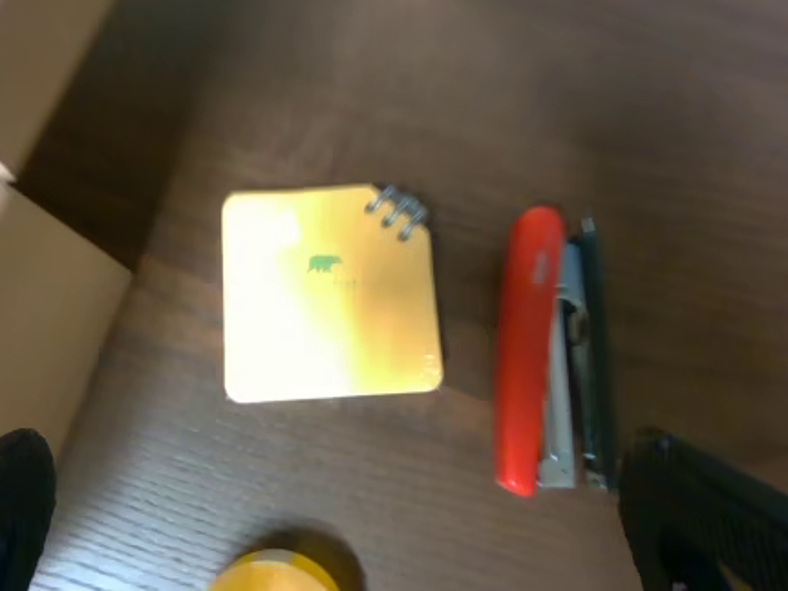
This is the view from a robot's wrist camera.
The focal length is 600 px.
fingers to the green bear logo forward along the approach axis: 13.6 cm
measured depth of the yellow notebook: 22.4 cm
